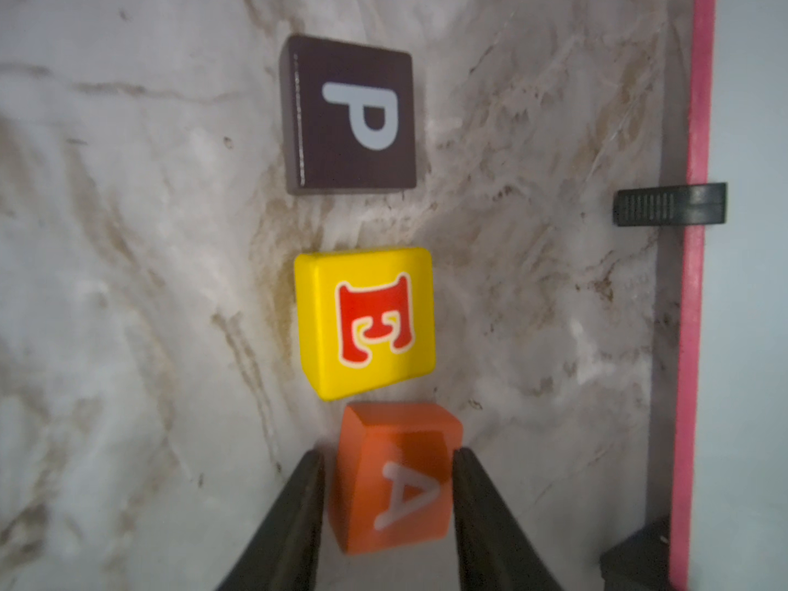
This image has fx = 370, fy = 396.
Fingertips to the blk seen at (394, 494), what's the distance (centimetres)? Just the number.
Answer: 0.5
